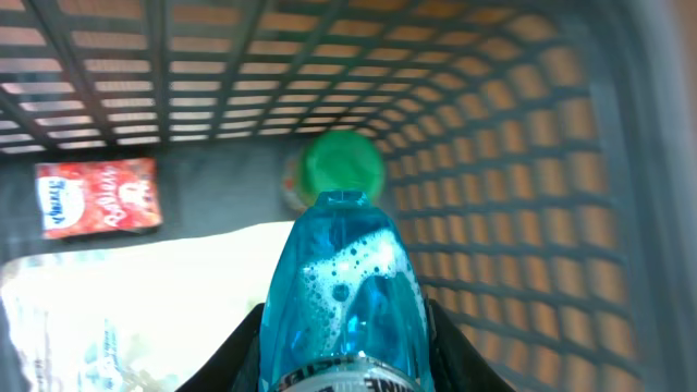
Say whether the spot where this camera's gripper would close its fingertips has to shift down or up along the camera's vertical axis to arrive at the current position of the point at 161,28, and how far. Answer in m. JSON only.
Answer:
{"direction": "up", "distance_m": 0.106}

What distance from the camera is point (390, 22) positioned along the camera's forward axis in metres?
0.182

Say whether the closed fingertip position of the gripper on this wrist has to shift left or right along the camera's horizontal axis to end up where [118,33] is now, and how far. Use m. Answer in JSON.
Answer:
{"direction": "left", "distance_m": 0.096}

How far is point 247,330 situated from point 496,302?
0.886 feet

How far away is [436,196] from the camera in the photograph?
335mm

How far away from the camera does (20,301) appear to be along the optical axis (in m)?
0.244

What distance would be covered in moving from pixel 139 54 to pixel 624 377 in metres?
0.334

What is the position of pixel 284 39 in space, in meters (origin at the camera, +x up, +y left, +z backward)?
(0.080, 0.032, -0.179)

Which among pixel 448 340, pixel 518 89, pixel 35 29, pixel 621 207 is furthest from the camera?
pixel 518 89

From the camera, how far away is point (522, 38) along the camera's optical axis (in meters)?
0.215

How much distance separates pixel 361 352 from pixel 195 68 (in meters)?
0.177

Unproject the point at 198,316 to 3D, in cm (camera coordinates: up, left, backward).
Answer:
(-9.7, 12.2, -28.6)

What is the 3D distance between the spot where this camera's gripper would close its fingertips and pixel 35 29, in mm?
161

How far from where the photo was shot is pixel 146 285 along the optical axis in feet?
0.905

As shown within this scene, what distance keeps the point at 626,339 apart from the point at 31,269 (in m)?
0.405

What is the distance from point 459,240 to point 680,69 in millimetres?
187

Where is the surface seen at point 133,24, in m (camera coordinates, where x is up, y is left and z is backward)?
(0.071, 0.089, -0.144)

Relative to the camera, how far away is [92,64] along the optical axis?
0.164 m

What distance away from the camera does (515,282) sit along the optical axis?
276 mm

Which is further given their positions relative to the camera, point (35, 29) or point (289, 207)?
point (289, 207)

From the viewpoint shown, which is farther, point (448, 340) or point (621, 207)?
point (621, 207)

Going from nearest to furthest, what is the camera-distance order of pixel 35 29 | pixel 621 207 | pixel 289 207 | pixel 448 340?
pixel 448 340 < pixel 35 29 < pixel 621 207 < pixel 289 207

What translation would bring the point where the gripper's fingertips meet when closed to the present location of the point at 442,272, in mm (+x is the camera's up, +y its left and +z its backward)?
(-39, -92, -245)

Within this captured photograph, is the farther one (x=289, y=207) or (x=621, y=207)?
(x=289, y=207)

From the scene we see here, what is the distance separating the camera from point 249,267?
30.9 centimetres

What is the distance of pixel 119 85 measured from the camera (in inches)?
7.40

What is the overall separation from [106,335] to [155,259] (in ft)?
0.203
